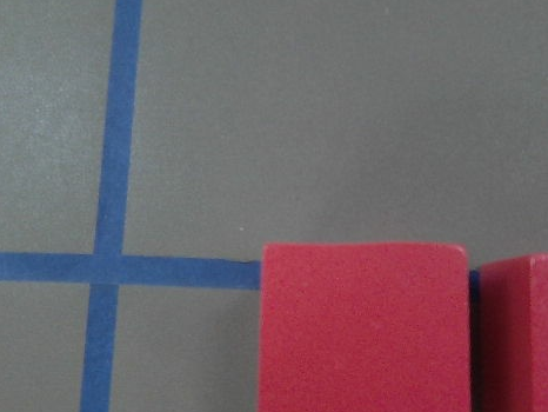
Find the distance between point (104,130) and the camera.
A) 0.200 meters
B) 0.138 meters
A

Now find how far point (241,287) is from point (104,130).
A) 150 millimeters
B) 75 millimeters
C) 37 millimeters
B

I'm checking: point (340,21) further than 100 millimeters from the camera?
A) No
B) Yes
B

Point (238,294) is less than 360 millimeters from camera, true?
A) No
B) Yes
B

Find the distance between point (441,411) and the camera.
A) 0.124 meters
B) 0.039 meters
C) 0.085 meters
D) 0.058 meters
A

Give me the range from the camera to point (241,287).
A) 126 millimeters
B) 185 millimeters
B

